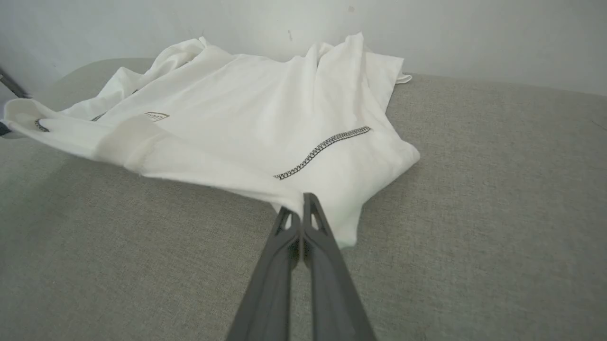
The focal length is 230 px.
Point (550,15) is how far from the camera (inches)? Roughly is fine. 13 in
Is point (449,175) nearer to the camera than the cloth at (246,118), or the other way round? point (449,175)
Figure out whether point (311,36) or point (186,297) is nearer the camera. point (186,297)
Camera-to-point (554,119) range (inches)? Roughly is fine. 10 in
